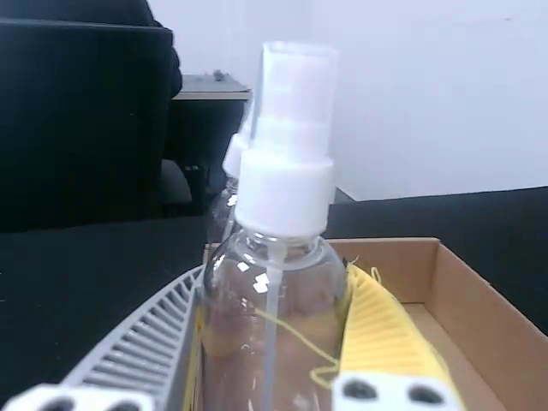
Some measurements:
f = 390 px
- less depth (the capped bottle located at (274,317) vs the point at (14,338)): the capped bottle located at (274,317)
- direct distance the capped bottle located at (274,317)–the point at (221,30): 168.4 centimetres
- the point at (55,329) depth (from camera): 25.5 centimetres
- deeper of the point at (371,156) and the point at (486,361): the point at (371,156)
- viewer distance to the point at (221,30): 160.5 centimetres
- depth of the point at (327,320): 10.0 centimetres
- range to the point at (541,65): 63.6 centimetres
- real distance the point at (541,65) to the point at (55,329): 76.7 centimetres
